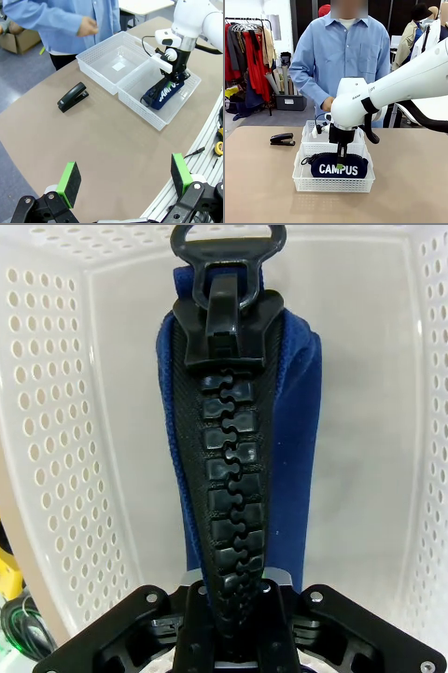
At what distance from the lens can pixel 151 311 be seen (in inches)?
6.88

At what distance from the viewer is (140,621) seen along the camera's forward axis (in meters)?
0.089

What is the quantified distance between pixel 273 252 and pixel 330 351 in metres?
0.087

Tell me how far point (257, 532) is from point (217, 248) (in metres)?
0.083

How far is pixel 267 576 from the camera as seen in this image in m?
0.108

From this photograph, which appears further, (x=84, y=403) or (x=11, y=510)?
(x=11, y=510)

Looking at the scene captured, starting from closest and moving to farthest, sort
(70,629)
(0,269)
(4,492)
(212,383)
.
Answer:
(212,383) → (0,269) → (70,629) → (4,492)

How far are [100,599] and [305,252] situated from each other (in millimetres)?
225

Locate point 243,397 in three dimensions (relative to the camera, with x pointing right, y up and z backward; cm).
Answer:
(0.4, 1.2, -7.5)

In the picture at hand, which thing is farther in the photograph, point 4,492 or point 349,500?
point 4,492

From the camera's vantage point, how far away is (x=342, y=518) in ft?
0.628

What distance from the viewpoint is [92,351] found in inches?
7.23

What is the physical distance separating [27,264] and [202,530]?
0.474 feet

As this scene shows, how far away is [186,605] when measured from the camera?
9.4 centimetres

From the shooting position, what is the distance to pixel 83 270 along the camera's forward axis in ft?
0.549

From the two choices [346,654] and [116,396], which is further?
[116,396]

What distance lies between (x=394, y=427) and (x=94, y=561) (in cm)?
18.7

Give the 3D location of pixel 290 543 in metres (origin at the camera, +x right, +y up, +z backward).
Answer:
(0.029, -0.042, -0.144)

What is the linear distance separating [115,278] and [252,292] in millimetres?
120

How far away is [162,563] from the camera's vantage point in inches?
8.53

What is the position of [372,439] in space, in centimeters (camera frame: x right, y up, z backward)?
(8.3, 0.5, -17.7)

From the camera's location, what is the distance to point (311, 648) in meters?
0.093

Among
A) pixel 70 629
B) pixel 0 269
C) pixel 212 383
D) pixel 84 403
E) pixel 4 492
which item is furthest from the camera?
pixel 4 492
